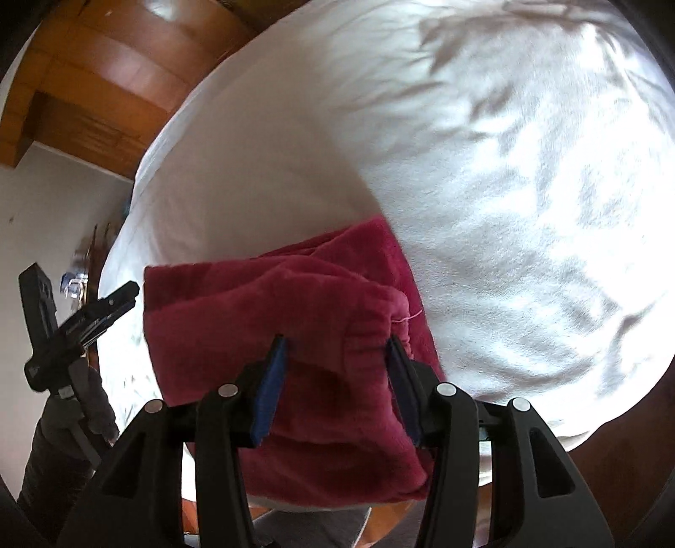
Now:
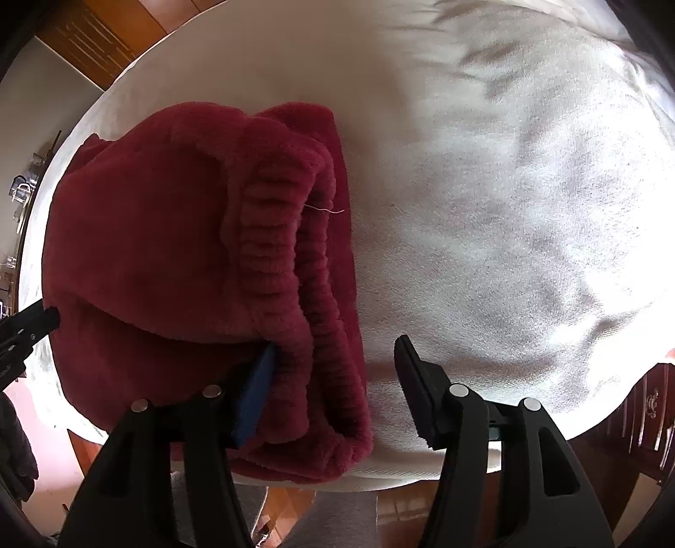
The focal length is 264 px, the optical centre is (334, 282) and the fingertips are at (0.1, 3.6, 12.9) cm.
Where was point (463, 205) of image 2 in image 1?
[504, 266]
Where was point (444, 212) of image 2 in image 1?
[491, 278]
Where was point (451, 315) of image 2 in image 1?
[510, 352]
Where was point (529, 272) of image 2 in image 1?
[562, 301]
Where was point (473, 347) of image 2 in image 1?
[530, 369]
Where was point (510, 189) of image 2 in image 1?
[537, 237]
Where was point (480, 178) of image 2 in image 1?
[512, 237]
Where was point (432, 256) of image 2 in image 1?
[489, 314]
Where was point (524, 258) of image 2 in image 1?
[556, 293]
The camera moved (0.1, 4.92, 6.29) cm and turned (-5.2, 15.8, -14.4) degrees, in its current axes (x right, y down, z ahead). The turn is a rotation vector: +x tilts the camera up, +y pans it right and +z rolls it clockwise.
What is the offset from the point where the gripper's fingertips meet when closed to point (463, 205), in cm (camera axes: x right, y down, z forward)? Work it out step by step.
Match in image 1: (504, 266)
Lens distortion: too large to triangulate
Depth by eye: about 15.6 cm
Right of the camera: about 8.7 cm
Down from the camera: about -5.2 cm
Offset = (right, down, depth) - fingertips = (8.7, -5.2, 15.6) - (0.1, 3.6, 12.9) = (8.6, -8.8, 2.7) cm
Between the fingers? no
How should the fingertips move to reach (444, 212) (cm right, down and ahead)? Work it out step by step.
Match in image 1: (491, 278)
Lens distortion: too large to triangulate
Depth by eye: about 15.9 cm
Right of the camera: about 7.3 cm
Down from the camera: about -4.7 cm
Offset = (right, down, depth) - fingertips = (7.3, -4.7, 15.9) - (0.1, 3.6, 12.9) = (7.2, -8.3, 3.0) cm
Between the fingers? no
